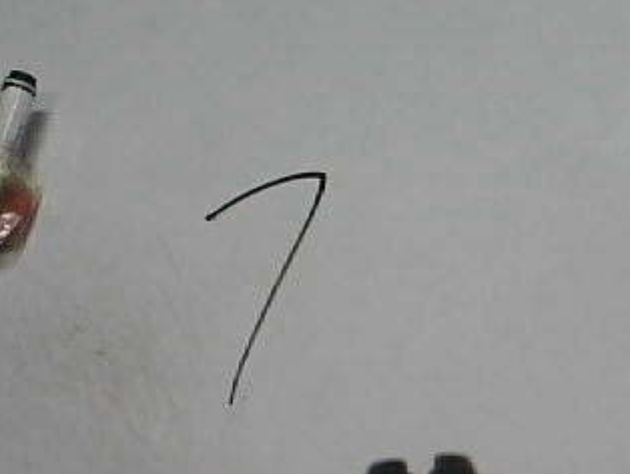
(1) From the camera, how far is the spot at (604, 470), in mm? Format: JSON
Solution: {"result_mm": 326}
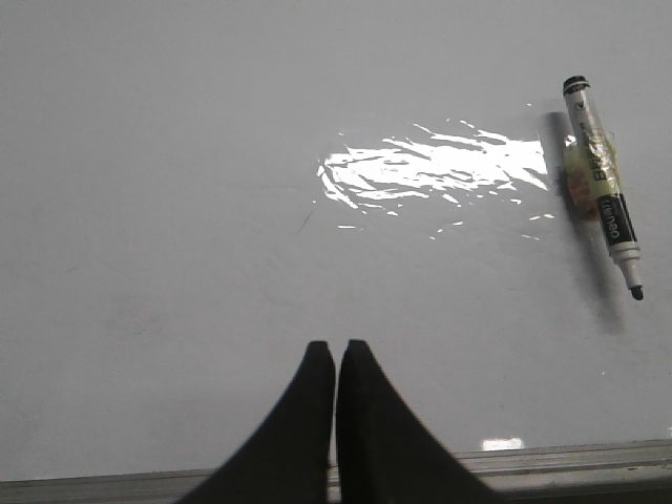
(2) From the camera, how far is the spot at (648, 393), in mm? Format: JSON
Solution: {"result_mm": 270}
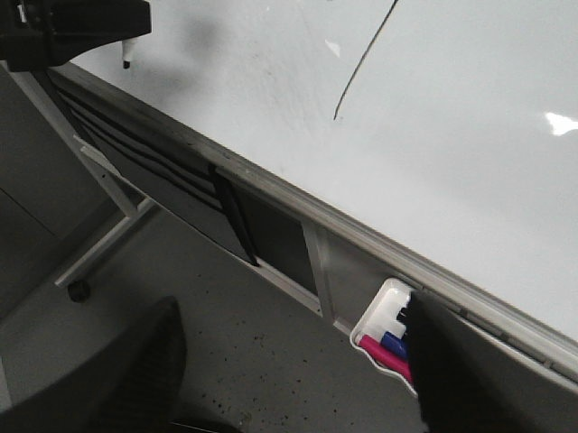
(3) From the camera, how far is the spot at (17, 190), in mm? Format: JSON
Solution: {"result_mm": 1137}
